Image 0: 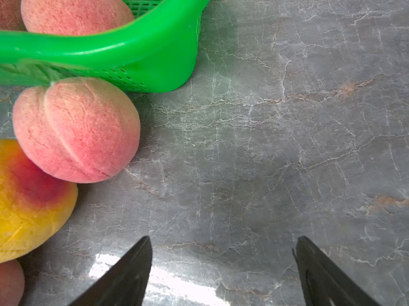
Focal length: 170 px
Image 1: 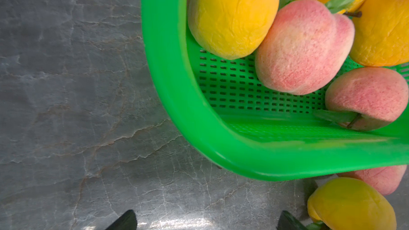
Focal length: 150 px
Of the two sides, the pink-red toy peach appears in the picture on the right.
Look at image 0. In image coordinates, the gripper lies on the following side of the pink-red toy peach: right.
